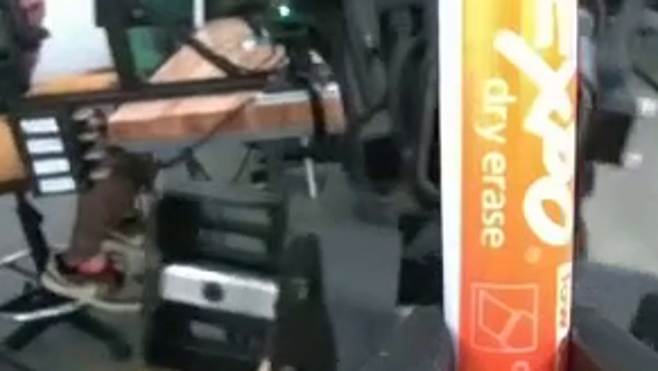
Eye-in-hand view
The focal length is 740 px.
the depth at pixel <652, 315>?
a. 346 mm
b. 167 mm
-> b. 167 mm
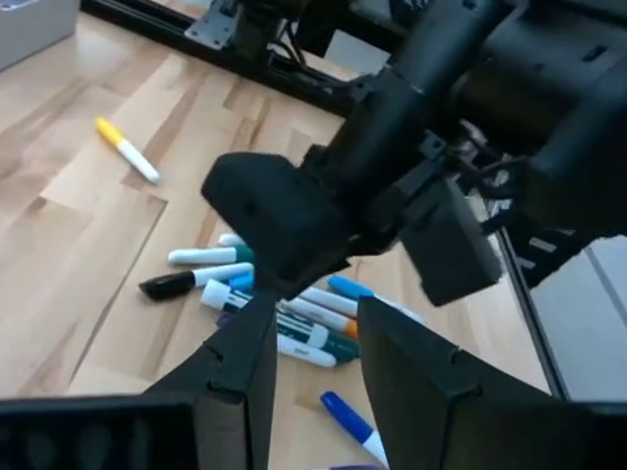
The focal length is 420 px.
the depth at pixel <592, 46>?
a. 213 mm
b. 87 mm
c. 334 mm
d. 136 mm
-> d. 136 mm
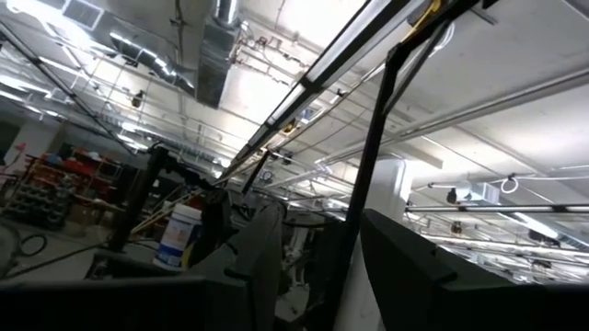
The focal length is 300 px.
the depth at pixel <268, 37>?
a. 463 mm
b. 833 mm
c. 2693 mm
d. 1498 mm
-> c. 2693 mm
